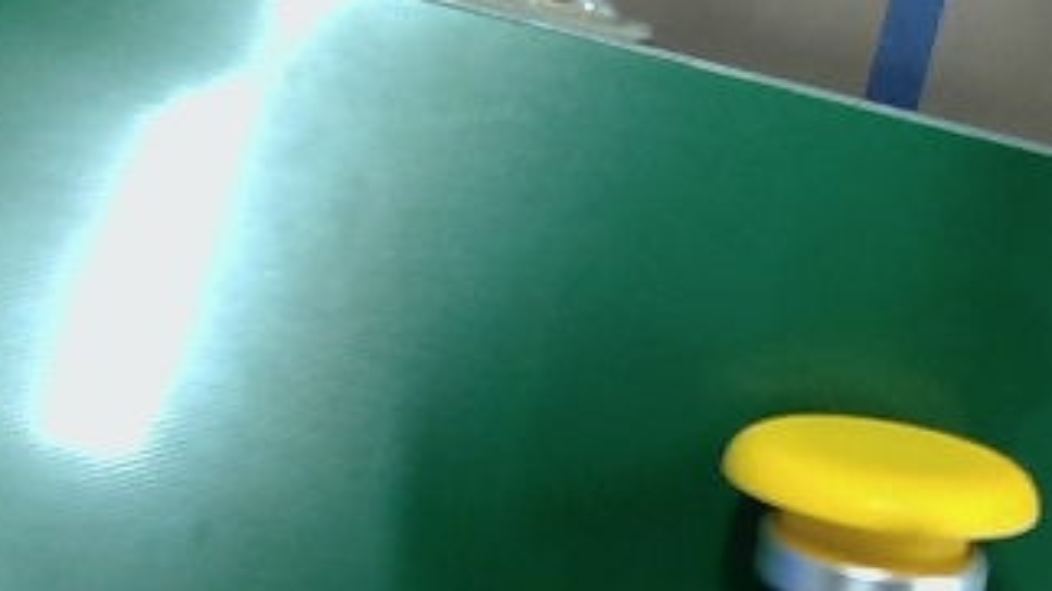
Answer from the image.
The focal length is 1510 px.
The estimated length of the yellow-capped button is 0.043 metres.
